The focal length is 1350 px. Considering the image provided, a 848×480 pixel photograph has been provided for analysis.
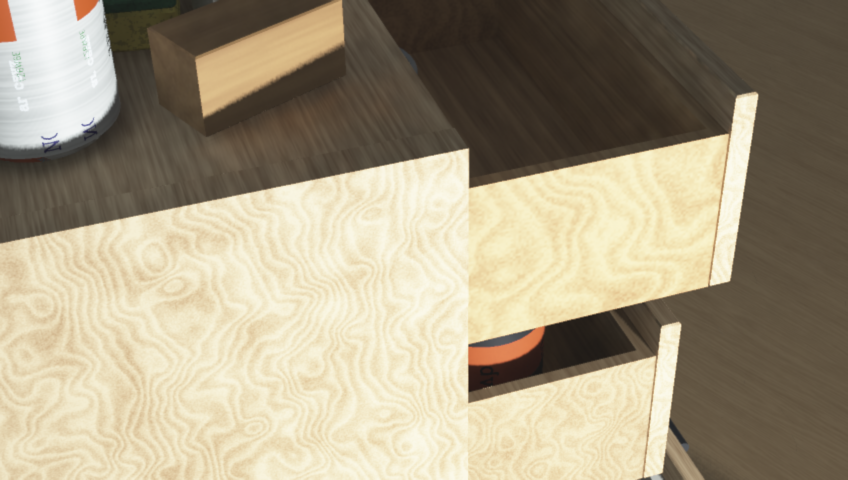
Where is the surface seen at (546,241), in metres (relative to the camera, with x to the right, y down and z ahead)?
(0.061, 0.001, 0.673)

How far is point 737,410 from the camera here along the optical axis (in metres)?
2.40

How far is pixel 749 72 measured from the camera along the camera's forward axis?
333.4 cm

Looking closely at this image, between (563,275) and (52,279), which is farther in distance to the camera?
(563,275)

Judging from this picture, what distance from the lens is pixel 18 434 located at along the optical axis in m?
0.60

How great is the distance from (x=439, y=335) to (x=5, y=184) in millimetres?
211

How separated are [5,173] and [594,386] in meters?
0.34

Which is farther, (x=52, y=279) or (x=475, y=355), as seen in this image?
(x=475, y=355)

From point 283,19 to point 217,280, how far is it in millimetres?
120

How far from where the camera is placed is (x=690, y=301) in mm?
2638

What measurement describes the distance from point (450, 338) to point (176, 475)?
0.478ft

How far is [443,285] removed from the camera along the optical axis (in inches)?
24.74

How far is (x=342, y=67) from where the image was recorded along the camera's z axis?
636 millimetres

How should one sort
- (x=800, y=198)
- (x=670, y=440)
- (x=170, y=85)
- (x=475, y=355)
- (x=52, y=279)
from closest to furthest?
1. (x=52, y=279)
2. (x=170, y=85)
3. (x=475, y=355)
4. (x=670, y=440)
5. (x=800, y=198)

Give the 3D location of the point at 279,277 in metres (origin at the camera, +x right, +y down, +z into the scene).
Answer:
(-0.064, 0.016, 0.594)

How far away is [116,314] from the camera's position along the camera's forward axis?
0.58 meters

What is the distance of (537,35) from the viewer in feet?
2.87
